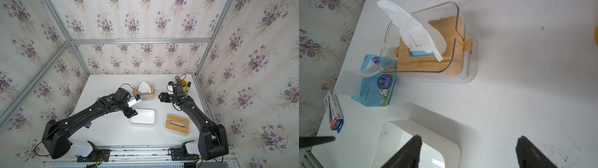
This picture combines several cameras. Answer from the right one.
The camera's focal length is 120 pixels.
How far is the blue tissue paper pack located at (377, 83) displaced sideways from the gripper fingers? Measure in cm. Just the number. Count right as positive.
-25.1

If the end effector travels 14 cm straight along where it's pointed, does it stop short of the blue tissue paper pack located at (377, 83)? Reply YES or NO.
YES

